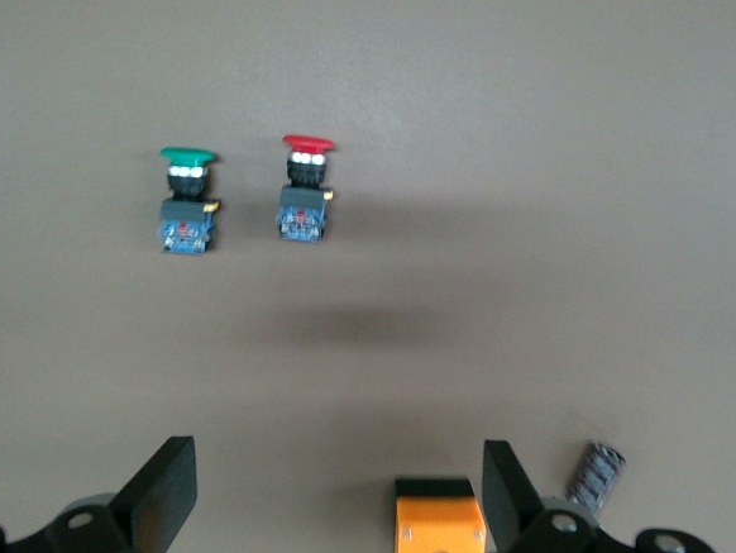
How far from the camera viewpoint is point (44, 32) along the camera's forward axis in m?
0.36

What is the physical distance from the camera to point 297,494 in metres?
0.46

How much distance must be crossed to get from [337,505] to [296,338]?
172mm

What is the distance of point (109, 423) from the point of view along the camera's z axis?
1.451 ft

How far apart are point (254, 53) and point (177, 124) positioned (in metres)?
0.08

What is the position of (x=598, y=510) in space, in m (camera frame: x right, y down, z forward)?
(0.210, 0.214, 0.440)

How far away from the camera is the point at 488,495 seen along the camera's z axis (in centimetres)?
14.1

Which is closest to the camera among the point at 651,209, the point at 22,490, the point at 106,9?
the point at 106,9

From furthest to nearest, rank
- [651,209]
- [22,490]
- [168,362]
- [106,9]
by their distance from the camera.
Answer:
[22,490]
[168,362]
[651,209]
[106,9]

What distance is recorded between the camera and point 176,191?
0.37 metres

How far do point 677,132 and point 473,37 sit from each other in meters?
0.18

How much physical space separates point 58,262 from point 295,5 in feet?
0.92

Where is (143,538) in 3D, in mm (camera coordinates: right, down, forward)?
(-54, 63, 118)

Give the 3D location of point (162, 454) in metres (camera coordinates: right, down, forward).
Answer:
(-0.058, 0.050, 0.137)

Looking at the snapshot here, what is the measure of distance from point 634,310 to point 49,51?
516mm

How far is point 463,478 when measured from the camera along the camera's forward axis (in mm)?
460

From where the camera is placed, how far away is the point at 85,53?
1.210ft

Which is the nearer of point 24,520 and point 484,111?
point 484,111

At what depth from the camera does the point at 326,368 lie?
43.2 cm

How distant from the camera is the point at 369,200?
0.40 meters

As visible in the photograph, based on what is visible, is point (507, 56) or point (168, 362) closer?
point (507, 56)

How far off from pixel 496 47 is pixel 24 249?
412 mm

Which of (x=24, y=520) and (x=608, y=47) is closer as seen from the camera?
(x=608, y=47)
